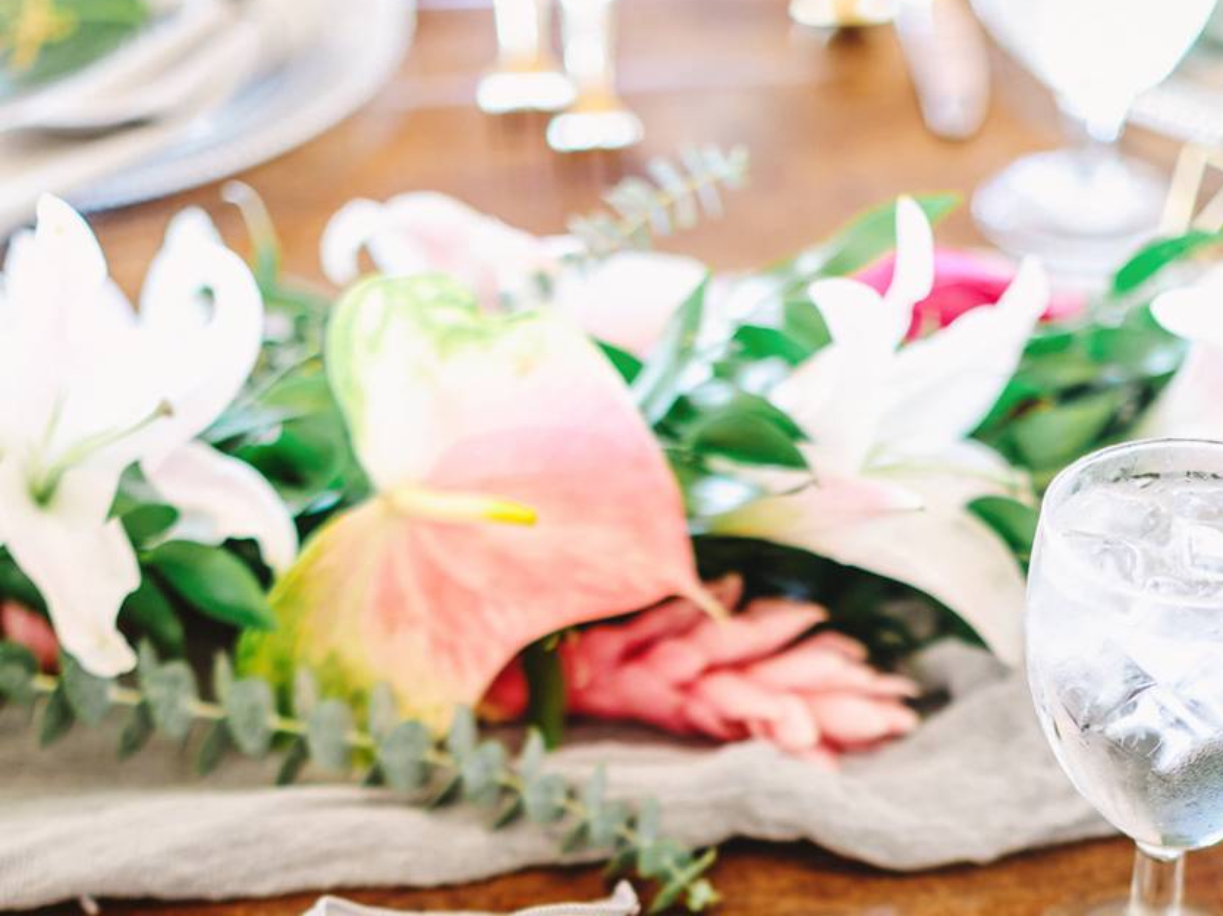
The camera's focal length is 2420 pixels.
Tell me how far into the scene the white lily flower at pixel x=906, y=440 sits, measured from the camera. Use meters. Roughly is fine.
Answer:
About 0.94 metres.
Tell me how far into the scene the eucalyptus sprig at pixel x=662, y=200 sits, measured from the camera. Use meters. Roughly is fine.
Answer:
About 1.12 metres.
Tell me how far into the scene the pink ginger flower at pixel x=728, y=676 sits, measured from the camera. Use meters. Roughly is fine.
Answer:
About 0.97 metres.
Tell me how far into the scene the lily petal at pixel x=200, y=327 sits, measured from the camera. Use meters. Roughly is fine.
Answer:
About 0.91 metres.
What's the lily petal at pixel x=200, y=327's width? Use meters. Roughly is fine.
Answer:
0.04 metres or so.
